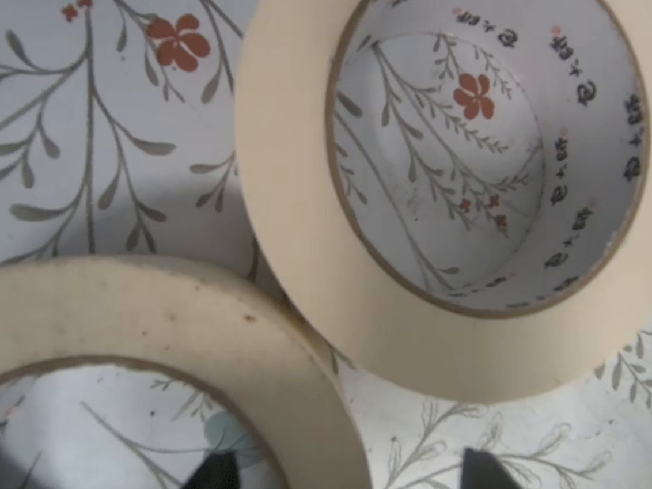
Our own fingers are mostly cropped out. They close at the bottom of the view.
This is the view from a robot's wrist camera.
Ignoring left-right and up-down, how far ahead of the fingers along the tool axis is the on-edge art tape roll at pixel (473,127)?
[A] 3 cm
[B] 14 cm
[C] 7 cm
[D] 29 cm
[C]
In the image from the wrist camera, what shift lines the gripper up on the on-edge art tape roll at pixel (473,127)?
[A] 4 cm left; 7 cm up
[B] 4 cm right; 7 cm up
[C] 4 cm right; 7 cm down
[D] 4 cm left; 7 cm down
[B]
